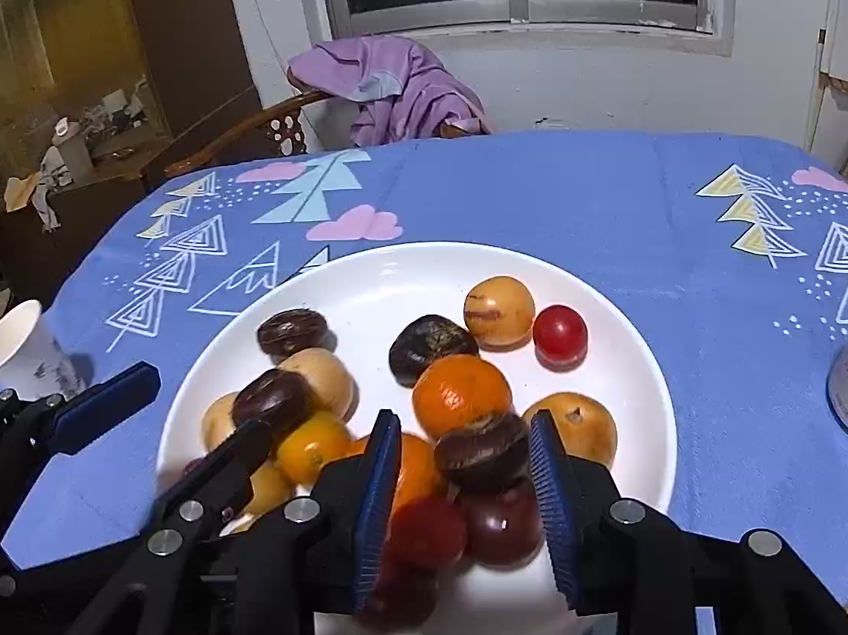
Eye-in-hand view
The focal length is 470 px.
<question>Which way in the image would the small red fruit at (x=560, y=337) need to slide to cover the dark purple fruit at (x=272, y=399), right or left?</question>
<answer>Left</answer>
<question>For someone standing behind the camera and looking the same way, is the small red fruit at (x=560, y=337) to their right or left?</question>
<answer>Right</answer>
